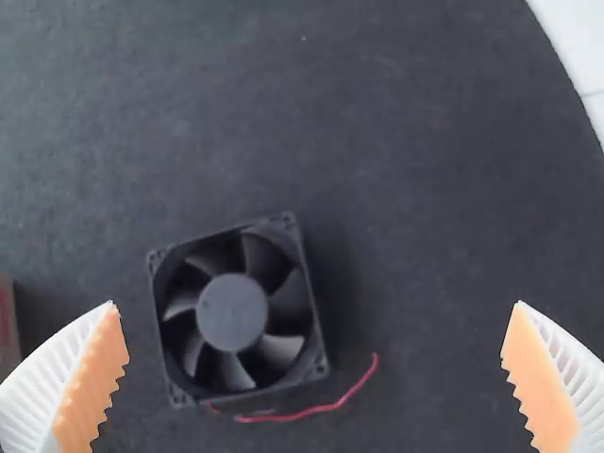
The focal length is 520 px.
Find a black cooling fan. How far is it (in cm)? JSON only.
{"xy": [240, 332], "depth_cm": 28.3}
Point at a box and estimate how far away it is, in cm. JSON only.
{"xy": [9, 335], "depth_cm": 32.3}
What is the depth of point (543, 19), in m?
0.36
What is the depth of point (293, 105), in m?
0.35
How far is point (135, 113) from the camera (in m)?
0.37
